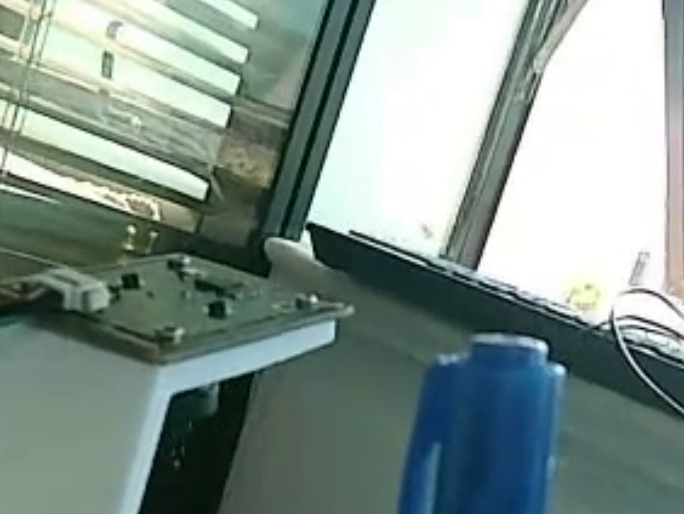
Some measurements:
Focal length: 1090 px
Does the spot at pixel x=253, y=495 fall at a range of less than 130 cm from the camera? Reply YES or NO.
YES.
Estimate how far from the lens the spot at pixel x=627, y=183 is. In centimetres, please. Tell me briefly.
About 87.7 cm from the camera.
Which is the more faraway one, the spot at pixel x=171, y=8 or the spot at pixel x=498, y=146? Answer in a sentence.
It would be the spot at pixel x=498, y=146.
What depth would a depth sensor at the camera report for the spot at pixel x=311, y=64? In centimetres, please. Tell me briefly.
About 69.3 cm from the camera.
